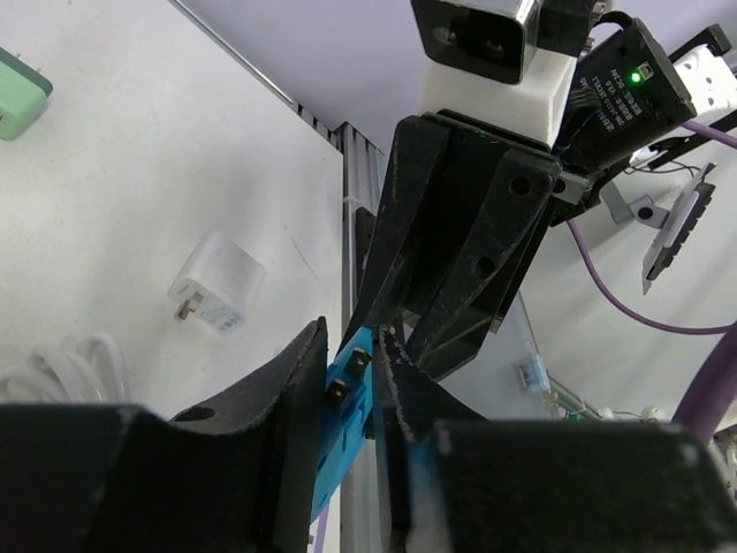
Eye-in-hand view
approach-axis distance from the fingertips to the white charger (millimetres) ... 115
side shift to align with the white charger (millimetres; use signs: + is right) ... -102
